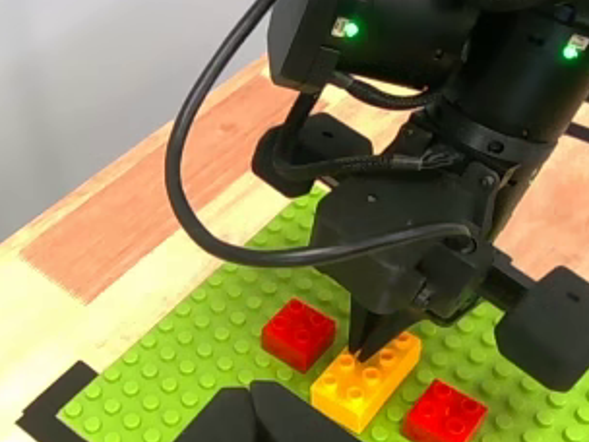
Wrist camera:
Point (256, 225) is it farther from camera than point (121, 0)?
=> no
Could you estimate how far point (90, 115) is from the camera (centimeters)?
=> approx. 129.8 centimeters
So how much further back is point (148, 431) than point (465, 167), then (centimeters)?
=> approx. 6.8 centimeters
